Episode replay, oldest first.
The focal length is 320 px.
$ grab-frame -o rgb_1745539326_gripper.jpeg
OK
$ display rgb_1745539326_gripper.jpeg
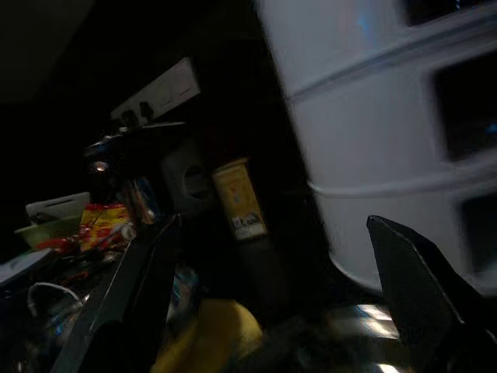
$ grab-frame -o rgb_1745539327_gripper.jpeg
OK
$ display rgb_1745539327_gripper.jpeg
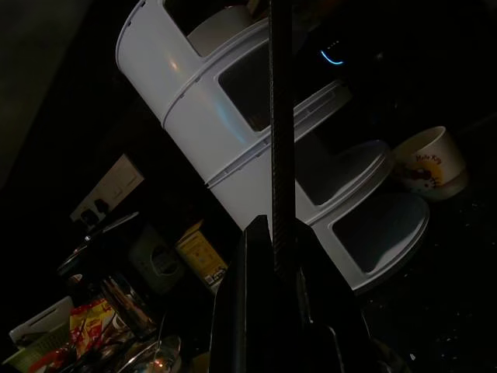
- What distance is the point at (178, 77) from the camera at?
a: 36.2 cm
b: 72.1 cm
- a
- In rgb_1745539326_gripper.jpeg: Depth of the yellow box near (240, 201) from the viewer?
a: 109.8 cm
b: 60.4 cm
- b
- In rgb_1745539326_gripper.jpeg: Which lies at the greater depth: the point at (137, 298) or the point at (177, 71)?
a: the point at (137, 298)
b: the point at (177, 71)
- b
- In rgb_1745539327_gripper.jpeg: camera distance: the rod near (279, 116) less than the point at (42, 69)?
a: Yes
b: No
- a
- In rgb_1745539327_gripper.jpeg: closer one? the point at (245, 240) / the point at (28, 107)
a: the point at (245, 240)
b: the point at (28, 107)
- a
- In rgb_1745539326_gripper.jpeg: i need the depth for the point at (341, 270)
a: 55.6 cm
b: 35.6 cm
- b
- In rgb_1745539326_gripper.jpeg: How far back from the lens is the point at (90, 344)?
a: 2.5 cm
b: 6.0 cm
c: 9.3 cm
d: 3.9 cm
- b
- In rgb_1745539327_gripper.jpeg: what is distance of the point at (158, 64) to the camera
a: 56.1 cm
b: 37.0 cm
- b
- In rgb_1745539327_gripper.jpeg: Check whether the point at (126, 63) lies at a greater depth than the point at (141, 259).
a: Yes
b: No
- b
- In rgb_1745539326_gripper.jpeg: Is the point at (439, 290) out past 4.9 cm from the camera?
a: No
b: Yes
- b
